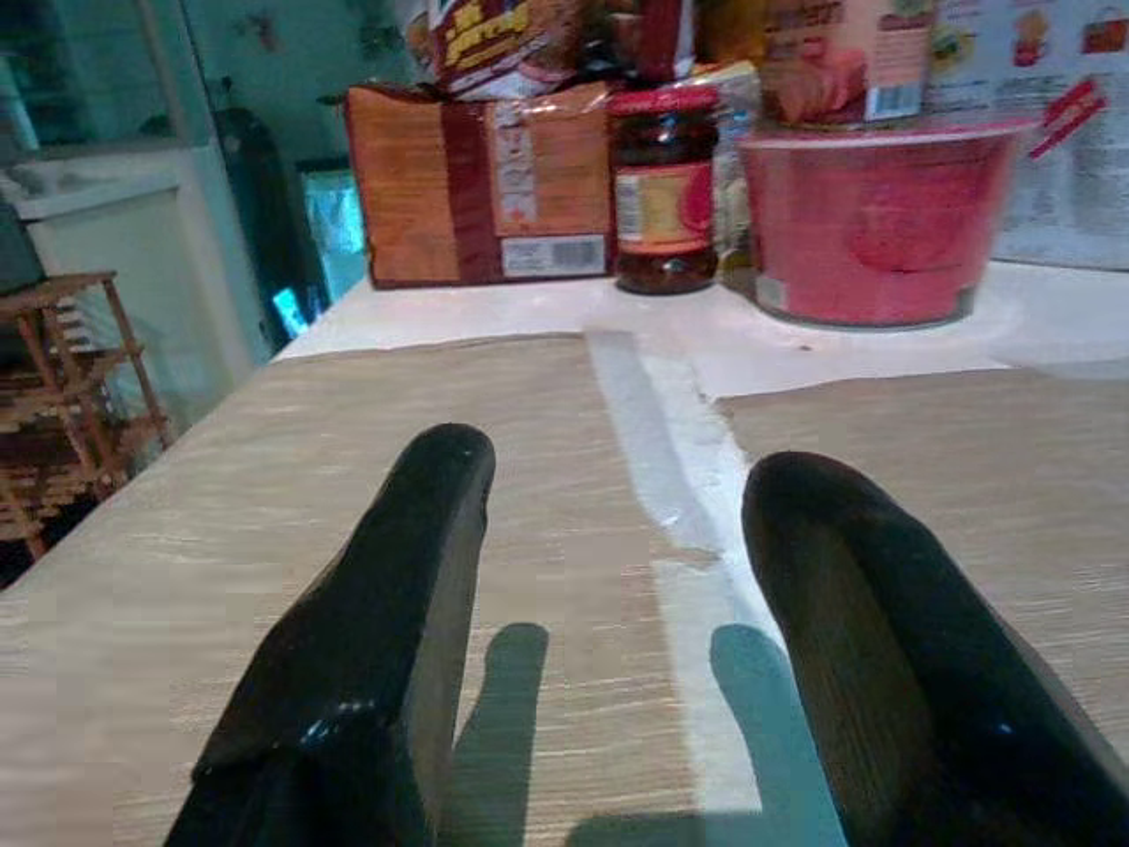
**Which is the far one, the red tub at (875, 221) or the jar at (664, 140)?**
The jar.

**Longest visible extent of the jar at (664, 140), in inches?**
4.2 in.

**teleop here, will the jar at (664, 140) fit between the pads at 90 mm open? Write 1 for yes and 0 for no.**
1

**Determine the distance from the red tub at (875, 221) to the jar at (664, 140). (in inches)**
Around 5.0 in, point to point.

